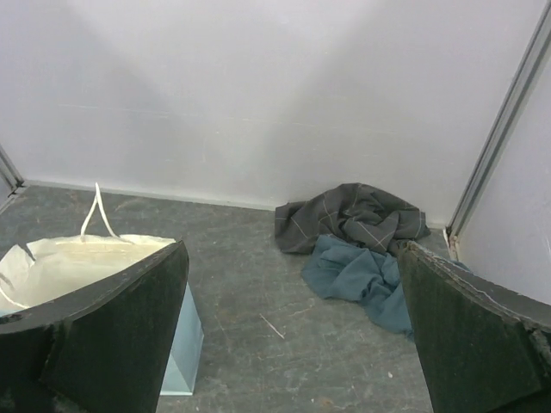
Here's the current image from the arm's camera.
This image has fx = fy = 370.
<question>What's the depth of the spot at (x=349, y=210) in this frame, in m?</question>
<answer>Around 0.849m.</answer>
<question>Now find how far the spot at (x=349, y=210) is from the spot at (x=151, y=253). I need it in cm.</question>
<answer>About 46.4cm apart.</answer>
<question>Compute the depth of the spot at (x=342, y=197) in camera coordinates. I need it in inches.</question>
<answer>The depth is 33.8in.</answer>
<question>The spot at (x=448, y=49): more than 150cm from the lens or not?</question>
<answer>No</answer>
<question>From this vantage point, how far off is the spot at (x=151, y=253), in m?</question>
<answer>Close to 0.554m.</answer>
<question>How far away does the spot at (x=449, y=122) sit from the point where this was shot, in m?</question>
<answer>About 0.734m.</answer>
